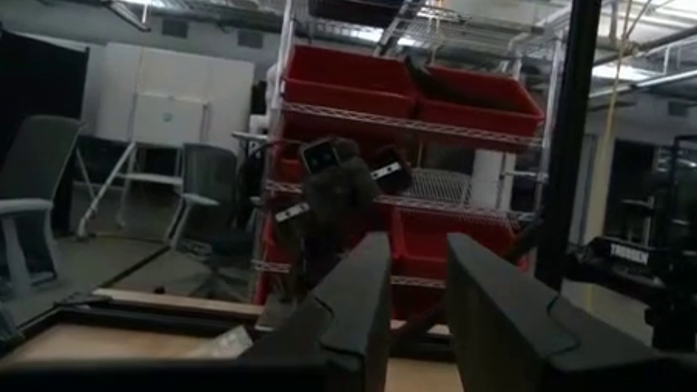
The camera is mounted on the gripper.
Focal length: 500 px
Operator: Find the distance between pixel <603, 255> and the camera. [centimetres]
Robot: 84.5
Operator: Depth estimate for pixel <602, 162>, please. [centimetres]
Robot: 412.0
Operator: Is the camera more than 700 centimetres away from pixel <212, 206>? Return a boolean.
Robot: False
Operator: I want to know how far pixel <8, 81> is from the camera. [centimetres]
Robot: 339.0
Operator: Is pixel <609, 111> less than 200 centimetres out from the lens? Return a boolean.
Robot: False
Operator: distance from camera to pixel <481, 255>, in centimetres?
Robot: 9.2
